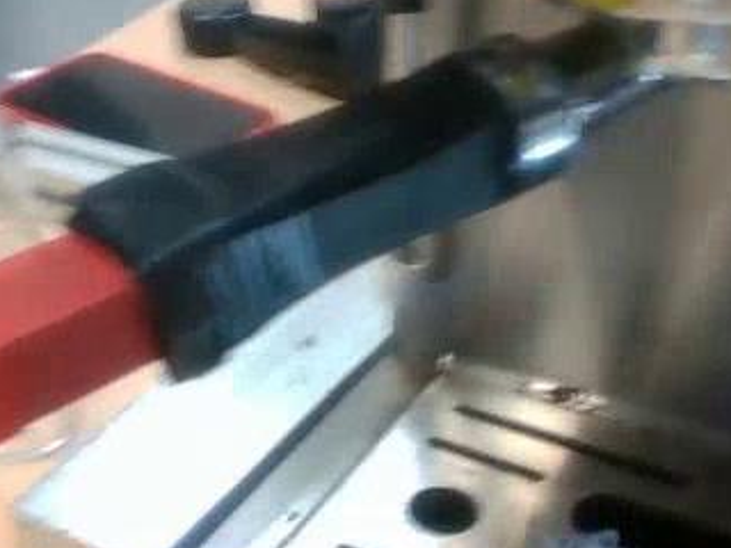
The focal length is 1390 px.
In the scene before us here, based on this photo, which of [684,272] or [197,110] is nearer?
[684,272]

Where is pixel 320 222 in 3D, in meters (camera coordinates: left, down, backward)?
(0.008, -0.009, -0.242)

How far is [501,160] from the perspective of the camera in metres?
0.265

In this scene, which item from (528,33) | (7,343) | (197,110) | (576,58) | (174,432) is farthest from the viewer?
(197,110)

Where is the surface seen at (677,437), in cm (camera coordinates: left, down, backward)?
(-8.2, 4.3, -37.4)

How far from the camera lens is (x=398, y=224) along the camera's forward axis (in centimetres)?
25.4

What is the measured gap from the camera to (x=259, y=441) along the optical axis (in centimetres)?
39.0

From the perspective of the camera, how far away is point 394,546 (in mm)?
343

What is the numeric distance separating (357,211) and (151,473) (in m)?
0.161

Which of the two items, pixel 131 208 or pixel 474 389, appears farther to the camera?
pixel 474 389

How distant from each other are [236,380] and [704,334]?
0.136 meters

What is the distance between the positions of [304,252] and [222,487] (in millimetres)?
149

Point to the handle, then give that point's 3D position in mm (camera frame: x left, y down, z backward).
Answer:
[302,220], at (11, -9, -239)

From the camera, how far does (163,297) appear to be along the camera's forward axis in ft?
0.725

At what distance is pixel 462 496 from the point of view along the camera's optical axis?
0.359m

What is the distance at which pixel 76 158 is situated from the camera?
59.9cm

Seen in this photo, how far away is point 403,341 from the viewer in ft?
1.349

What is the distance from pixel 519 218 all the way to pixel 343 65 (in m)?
0.296
